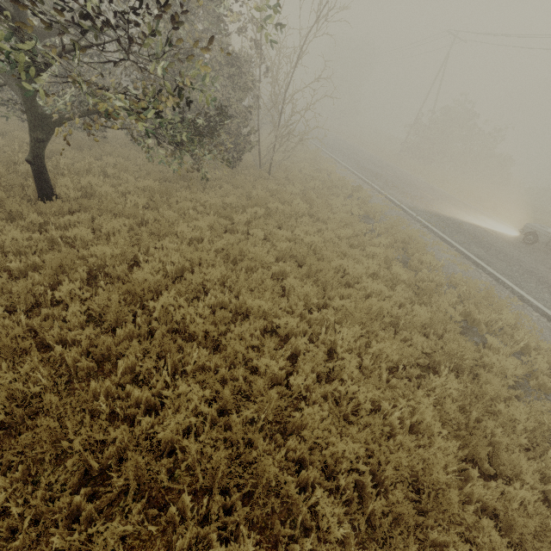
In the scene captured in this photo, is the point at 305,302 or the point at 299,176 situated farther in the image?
the point at 299,176

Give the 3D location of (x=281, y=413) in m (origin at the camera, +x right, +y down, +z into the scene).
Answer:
(0.08, 2.01, 4.00)

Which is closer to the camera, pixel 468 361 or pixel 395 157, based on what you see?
pixel 468 361

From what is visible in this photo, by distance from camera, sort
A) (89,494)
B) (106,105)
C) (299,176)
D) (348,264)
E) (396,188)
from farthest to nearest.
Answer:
(396,188), (299,176), (348,264), (106,105), (89,494)

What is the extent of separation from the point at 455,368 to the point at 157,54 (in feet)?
25.9

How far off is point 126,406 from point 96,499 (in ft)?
3.21

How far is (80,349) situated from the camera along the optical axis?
4.14 meters

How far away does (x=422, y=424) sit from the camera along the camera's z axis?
4.28m

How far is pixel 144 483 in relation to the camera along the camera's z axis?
3.23m

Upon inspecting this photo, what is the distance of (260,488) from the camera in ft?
10.3

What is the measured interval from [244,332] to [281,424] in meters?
1.59

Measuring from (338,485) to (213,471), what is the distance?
1.69 m

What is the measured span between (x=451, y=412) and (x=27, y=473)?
587 cm

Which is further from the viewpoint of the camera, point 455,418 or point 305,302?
point 305,302

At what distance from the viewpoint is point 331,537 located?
3.02 metres

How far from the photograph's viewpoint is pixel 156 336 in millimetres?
4598

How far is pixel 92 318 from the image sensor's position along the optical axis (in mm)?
5004

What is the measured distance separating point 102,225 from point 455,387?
8.71 metres

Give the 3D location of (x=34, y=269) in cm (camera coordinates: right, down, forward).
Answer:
(-485, -13, 553)

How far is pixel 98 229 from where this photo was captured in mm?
7105

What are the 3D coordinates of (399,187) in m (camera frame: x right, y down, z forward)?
(8.19, -5.85, 18.27)

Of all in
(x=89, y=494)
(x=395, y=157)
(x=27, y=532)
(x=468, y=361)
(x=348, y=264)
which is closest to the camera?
(x=27, y=532)

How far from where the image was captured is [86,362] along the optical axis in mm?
4059
